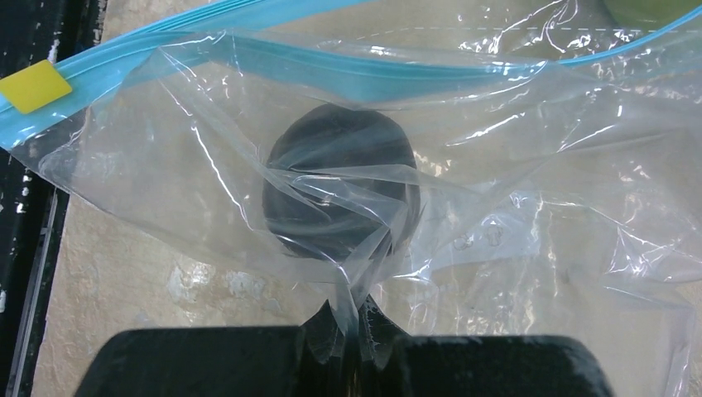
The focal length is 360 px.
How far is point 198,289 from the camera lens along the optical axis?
0.173 metres

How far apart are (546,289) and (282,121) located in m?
0.159

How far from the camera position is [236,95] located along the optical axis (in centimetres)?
17.4

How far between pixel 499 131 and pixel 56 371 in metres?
0.247

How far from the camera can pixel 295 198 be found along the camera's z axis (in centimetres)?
16.9

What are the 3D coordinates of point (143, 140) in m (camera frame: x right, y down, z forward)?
(-0.102, -0.030, 0.171)

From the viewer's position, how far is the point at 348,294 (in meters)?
0.127

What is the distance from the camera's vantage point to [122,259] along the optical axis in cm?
17.0

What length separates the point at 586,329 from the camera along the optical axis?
0.606 feet

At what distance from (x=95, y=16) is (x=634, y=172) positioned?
0.931 feet

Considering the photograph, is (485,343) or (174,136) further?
(174,136)

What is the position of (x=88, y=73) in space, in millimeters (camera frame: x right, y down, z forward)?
(-81, -39, 107)

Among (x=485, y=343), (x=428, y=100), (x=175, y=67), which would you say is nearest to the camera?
(x=485, y=343)

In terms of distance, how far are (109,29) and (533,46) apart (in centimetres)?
21.4

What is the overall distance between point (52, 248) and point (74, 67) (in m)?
0.107

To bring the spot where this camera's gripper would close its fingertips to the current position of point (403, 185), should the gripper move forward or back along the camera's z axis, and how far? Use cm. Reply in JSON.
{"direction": "forward", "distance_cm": 3.3}

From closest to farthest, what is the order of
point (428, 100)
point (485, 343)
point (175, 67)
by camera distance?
1. point (485, 343)
2. point (175, 67)
3. point (428, 100)

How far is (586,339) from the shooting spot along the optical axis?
0.185 meters

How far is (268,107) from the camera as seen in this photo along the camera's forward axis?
0.582ft

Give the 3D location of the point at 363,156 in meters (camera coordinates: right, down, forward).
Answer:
(0.003, -0.023, 0.177)

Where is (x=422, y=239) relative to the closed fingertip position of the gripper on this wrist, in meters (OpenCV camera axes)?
(0.035, -0.018, 0.035)

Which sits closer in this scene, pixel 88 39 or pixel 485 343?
pixel 485 343

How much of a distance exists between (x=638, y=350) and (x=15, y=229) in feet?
1.023

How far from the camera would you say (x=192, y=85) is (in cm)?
17.1

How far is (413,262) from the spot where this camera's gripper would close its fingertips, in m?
0.047

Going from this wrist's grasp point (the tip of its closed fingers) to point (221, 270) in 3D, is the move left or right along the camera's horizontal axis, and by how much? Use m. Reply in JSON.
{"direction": "left", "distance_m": 0.064}

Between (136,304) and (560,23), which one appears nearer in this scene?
(136,304)
